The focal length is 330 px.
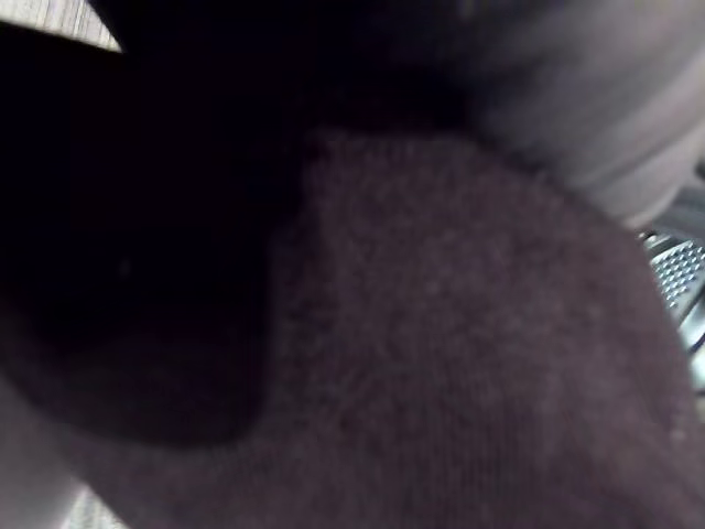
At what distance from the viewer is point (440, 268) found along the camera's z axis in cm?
6.4

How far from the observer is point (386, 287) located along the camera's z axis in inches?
2.38

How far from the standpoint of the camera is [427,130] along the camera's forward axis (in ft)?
0.20

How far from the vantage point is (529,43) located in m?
0.05

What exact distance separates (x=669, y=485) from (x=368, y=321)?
5.2cm

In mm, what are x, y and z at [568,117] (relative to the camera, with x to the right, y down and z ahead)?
(34, -26, 55)

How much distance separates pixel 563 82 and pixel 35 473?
10.9 cm

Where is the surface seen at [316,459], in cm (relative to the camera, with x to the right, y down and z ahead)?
(-0.7, 2.9, 5.2)

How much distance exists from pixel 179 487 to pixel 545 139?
0.08 m

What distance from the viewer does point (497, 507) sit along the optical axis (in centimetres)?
4.7

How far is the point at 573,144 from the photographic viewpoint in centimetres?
5.7

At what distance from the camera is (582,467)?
0.158 ft

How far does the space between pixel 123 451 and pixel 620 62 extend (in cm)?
9.6

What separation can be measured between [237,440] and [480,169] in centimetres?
6.2

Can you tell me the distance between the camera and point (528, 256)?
61 mm

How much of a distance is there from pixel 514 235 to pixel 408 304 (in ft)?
0.08

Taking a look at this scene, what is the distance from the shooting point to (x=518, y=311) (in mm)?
60

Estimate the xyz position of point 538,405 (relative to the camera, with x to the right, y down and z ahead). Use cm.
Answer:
(2.6, 1.9, 5.0)
